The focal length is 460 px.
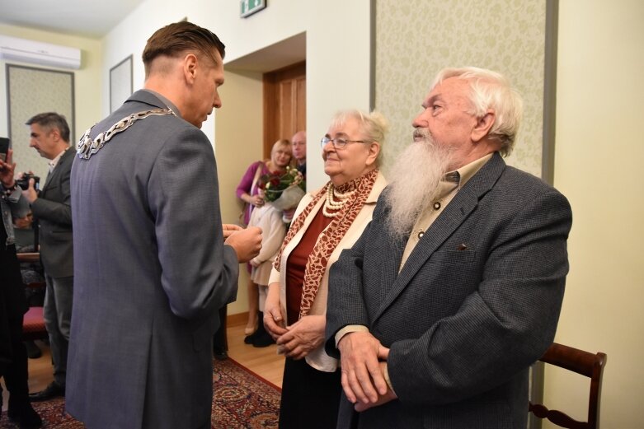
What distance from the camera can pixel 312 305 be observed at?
172cm

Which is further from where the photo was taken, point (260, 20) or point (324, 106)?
point (260, 20)

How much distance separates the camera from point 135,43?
5516 mm

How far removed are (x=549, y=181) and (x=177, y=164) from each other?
1.48 metres

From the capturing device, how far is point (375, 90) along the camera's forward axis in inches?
102

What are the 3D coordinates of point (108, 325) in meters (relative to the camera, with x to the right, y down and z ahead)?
(-0.54, 0.28, 1.15)

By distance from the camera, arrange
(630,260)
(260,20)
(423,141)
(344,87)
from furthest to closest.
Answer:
1. (260,20)
2. (344,87)
3. (630,260)
4. (423,141)

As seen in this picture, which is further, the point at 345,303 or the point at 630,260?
the point at 630,260

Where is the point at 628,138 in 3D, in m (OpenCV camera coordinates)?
(1.10, -0.27, 1.63)

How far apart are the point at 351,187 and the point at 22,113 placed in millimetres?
6110

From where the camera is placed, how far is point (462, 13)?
84.4 inches

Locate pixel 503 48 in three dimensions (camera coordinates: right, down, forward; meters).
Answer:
(0.79, -0.72, 1.99)

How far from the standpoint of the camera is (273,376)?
3.26m

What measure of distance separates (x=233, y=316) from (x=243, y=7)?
274 centimetres

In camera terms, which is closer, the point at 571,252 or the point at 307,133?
the point at 571,252

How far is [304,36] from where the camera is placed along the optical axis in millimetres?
3201

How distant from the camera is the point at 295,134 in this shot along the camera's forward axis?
3.82 meters

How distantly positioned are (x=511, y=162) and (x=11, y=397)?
2.79 metres

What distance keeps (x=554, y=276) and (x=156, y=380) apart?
976 millimetres

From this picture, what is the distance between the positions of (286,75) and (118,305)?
3445 mm

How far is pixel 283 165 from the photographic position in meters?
3.85

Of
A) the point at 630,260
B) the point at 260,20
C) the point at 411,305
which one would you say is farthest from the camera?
the point at 260,20

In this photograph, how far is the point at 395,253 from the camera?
119cm
